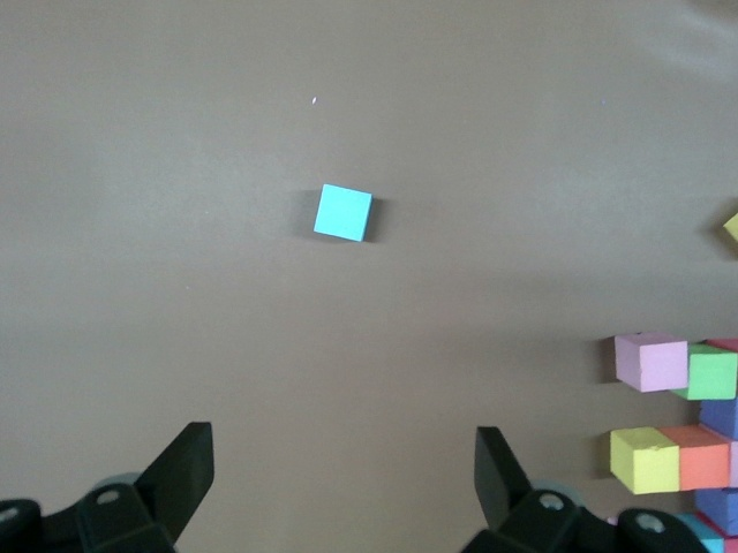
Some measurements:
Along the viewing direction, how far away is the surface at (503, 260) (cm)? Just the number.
60.8
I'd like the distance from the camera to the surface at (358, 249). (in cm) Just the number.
60.8
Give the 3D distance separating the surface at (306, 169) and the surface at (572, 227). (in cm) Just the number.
36.7
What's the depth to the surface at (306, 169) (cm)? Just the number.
59.7
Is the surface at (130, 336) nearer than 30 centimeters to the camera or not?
nope
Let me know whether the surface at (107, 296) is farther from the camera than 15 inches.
yep
